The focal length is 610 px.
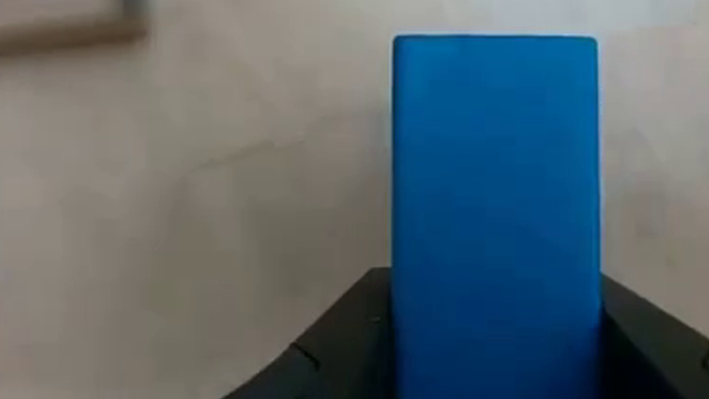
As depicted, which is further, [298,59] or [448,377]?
[298,59]

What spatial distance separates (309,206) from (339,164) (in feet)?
0.040

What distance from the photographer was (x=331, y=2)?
139mm

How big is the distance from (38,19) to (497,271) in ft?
0.369

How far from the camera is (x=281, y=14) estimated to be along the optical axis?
0.141 m

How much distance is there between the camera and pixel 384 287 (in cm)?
9.7

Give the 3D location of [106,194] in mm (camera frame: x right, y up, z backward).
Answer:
(-58, 1, -153)

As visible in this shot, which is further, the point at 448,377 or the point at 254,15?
the point at 254,15

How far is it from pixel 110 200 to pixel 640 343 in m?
0.125

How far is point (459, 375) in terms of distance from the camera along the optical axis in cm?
8.4

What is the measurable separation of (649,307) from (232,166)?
0.098 meters

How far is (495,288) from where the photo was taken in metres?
0.084

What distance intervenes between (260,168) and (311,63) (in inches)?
1.07

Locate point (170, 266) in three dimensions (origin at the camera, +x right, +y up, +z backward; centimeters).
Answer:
(-4.3, -1.6, -15.3)

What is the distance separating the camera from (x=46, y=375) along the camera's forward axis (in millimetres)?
161

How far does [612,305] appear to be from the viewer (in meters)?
0.083

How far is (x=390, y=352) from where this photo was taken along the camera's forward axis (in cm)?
8.3

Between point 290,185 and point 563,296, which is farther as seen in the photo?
point 290,185

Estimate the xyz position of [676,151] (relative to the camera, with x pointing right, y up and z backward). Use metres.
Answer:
(0.072, 0.011, -0.129)

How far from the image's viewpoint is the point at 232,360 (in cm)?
15.3

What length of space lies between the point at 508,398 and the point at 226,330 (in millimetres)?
86
